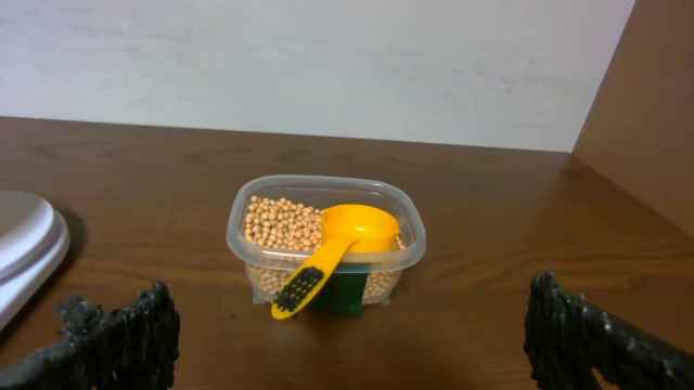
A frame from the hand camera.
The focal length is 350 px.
How far ahead, along the approach direction, is the yellow scoop located at (337, 246) from the gripper fingers?
A) 145 mm
B) 208 mm
A
